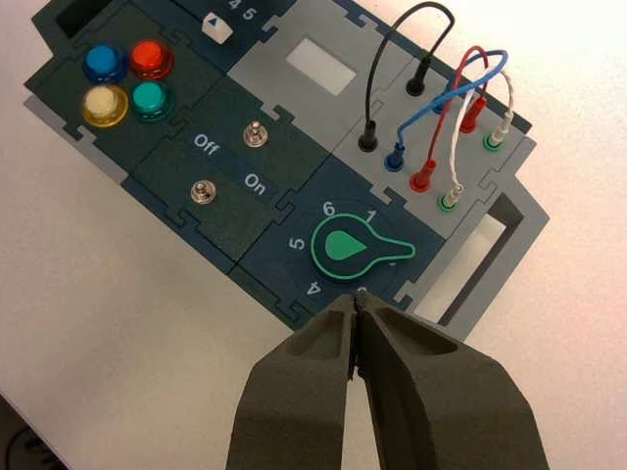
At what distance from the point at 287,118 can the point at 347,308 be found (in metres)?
0.208

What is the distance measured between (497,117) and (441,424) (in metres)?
0.276

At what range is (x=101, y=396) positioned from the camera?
1.130 ft

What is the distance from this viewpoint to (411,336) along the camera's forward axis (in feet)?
0.324

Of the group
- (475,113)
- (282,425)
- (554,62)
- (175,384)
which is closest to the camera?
(282,425)

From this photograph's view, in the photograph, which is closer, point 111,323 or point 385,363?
point 385,363

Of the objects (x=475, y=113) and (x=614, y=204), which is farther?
(x=614, y=204)

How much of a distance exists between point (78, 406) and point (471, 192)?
350 mm

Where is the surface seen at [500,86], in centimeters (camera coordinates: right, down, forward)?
(18.0, -14.3, 39.4)

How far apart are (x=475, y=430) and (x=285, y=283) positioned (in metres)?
0.208

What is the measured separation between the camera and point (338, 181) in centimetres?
28.6

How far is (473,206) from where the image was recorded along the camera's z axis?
0.916 ft

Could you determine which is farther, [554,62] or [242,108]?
[554,62]

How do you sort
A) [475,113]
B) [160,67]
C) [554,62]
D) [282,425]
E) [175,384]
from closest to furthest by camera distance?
[282,425]
[475,113]
[160,67]
[175,384]
[554,62]

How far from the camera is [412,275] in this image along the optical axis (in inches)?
10.64

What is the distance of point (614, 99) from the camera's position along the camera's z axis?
0.389m

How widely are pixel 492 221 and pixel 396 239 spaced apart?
138 mm

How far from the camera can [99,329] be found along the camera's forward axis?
0.355m

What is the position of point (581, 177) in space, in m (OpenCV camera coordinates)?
(0.246, -0.053, 0.373)

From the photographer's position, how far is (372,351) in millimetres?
111

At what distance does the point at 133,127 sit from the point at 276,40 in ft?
0.400

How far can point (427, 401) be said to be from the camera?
7.1cm

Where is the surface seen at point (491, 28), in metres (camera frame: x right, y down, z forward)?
(0.177, -0.206, 0.407)
